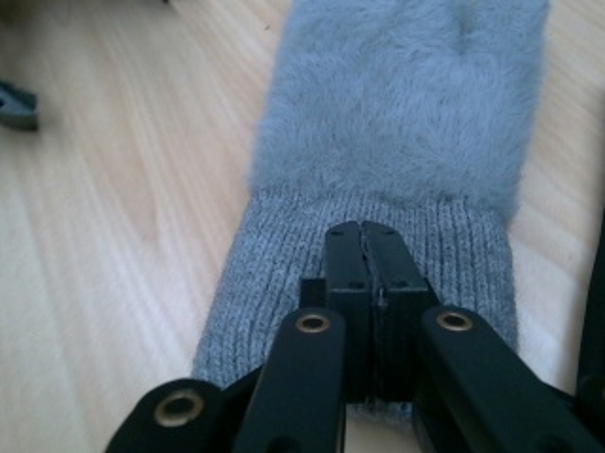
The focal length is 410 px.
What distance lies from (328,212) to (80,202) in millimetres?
97

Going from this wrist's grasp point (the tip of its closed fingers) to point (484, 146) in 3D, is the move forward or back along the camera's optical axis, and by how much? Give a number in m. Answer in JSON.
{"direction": "forward", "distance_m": 0.019}

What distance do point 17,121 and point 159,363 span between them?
113mm

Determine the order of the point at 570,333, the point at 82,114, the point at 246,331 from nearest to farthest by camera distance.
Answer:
the point at 246,331, the point at 570,333, the point at 82,114

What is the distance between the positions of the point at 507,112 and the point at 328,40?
0.252 ft

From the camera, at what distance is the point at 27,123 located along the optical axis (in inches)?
6.63

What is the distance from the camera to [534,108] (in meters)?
0.147

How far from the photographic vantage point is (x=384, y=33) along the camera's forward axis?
0.539ft

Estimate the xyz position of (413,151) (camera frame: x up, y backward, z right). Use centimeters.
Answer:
(2.5, -13.6, 3.7)

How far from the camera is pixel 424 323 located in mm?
68

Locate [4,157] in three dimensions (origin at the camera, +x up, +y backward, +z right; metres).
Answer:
(0.028, -0.175, -0.122)

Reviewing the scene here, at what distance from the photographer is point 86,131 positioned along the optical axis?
6.98 inches

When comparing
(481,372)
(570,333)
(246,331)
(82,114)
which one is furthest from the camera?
(82,114)

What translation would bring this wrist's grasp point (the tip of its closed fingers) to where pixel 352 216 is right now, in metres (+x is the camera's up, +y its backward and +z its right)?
(0.010, -0.015, 0.001)

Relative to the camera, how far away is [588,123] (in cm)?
15.3

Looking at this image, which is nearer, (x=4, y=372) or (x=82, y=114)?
(x=4, y=372)

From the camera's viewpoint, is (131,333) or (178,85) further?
(178,85)

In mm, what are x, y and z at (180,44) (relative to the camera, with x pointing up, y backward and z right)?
(87, -197, -57)

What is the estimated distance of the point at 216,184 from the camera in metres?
0.157

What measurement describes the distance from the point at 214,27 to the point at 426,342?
188 millimetres

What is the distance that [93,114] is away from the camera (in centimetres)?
18.1

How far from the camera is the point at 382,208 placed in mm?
129

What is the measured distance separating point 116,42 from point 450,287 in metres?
0.194

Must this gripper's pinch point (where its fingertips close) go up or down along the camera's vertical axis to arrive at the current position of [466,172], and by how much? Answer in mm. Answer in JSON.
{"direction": "up", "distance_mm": 23}

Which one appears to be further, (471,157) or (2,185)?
(2,185)

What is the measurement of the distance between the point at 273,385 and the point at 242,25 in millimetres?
188

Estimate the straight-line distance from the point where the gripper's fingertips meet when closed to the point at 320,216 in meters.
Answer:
0.022
